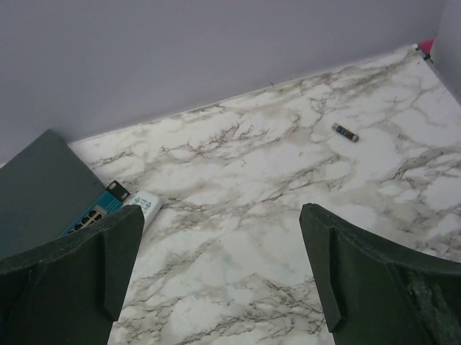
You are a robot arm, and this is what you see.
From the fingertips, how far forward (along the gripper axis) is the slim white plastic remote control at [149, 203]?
0.160 m.
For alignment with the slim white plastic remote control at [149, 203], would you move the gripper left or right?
Left.
